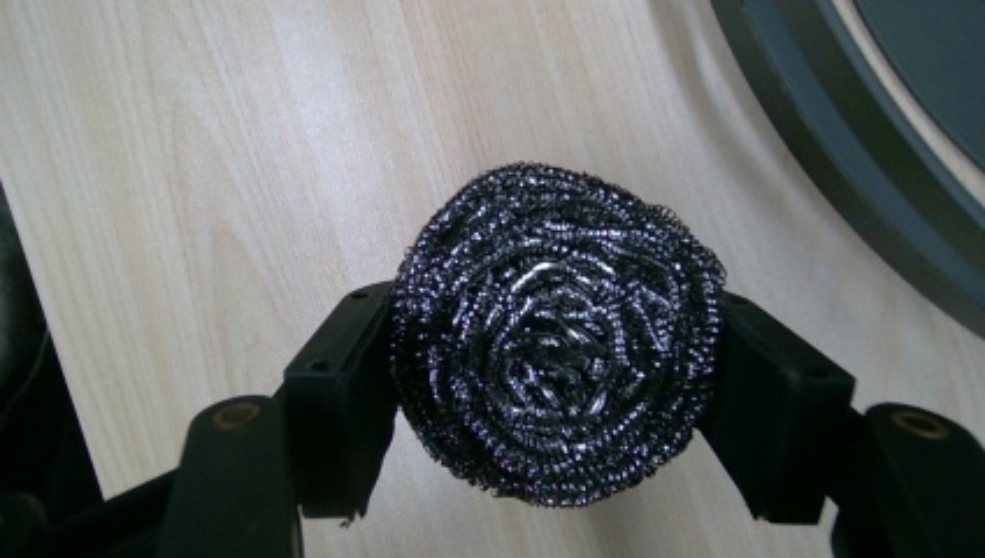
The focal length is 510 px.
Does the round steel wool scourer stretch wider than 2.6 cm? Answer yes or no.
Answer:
Yes.
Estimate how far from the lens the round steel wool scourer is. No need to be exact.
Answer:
About 7 cm.
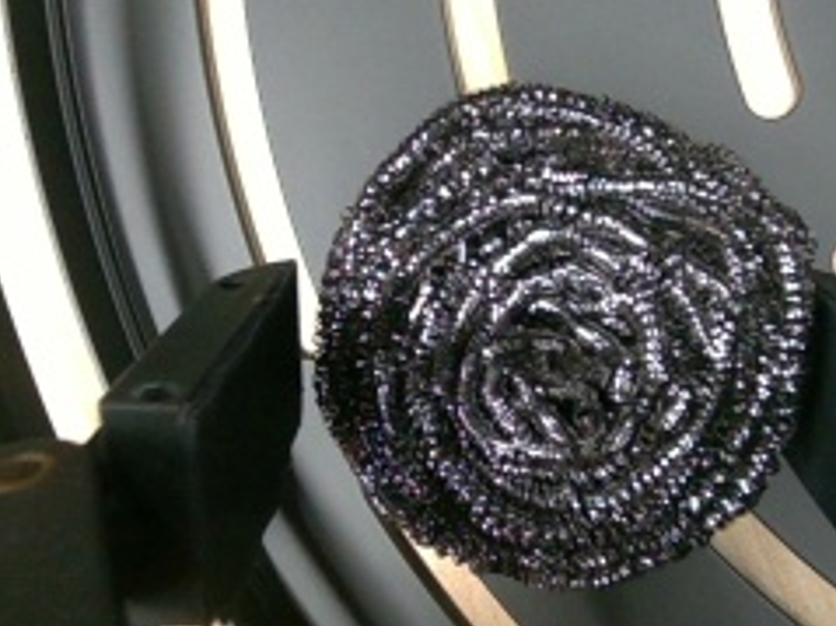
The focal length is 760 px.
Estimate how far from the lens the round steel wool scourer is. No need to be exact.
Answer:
About 7 cm.
